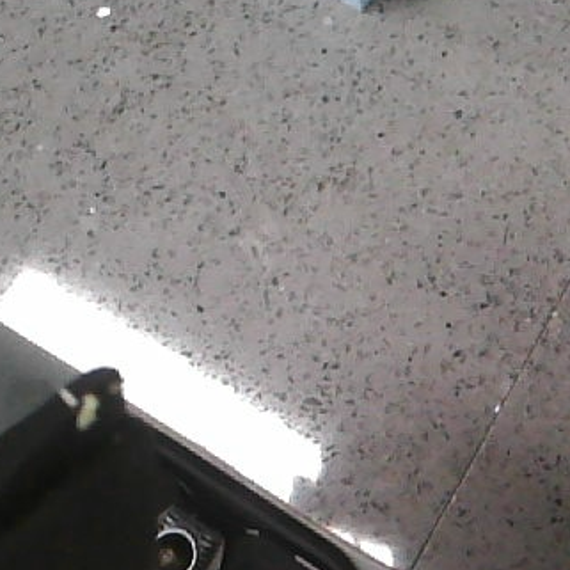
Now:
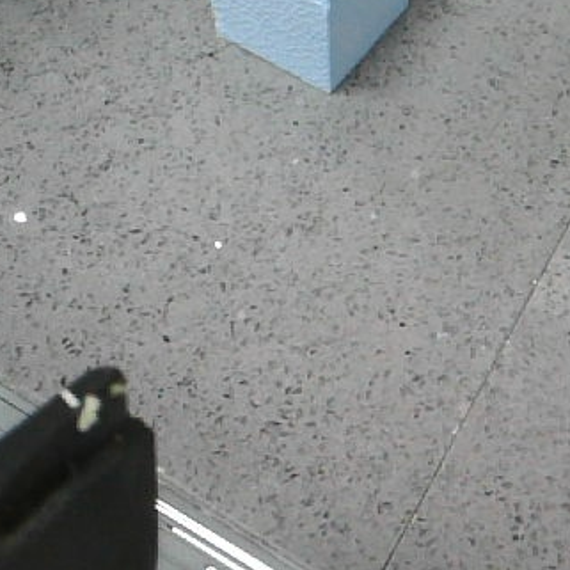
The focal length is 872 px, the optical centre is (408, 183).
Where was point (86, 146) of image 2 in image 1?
[96, 84]
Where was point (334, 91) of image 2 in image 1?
[366, 8]
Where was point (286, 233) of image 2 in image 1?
[318, 188]
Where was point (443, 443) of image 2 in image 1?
[484, 422]
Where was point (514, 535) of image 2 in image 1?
[552, 517]
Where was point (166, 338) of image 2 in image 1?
[199, 308]
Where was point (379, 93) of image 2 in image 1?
[417, 9]
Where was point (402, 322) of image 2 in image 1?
[442, 291]
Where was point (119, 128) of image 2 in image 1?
[130, 61]
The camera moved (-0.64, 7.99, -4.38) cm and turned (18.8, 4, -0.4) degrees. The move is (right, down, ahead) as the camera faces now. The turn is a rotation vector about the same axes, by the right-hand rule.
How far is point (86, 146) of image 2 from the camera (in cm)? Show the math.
Same point in image 1: (96, 84)
Lens distortion: small
With the camera's turn undone = (96, 84) rotated by (-18.8, -4, 0.4) degrees = (19, 372)
Parallax in y = 372 − 146 = 226 px
Pixels from centre = 372 − 183 = 189 px
Depth = (focal length × move down − pixels from centre × move ahead) / parallax = (872 × 7.99 − 189 × (-4.38)) / 226 = (6967.28 − (-827.82)) / 226 = 7795.1 / 226 = 34.5 cm
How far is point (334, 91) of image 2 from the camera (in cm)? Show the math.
Same point in image 1: (366, 8)
Lens distortion: small
With the camera's turn undone = (366, 8) rotated by (-18.8, -4, 0.4) degrees = (305, 297)
Parallax in y = 297 − 91 = 206 px
Pixels from centre = 297 − 183 = 114 px
Depth = (focal length × move down − pixels from centre × move ahead) / parallax = (872 × 7.99 − 114 × (-4.38)) / 206 = (6967.28 − (-499.32)) / 206 = 7466.6 / 206 = 36.2 cm
